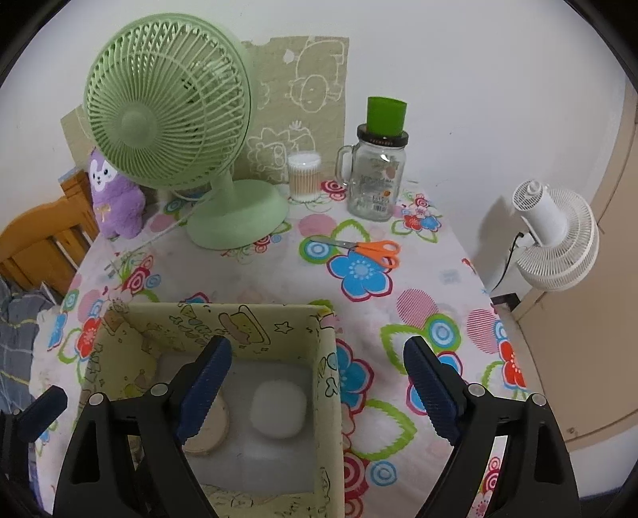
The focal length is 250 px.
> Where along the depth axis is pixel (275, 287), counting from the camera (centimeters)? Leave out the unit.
29.5
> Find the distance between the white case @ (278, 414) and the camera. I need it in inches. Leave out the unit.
7.0
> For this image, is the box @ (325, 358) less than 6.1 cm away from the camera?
no
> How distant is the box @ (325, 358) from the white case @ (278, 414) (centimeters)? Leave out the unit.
8.3
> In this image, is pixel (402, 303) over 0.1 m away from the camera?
yes
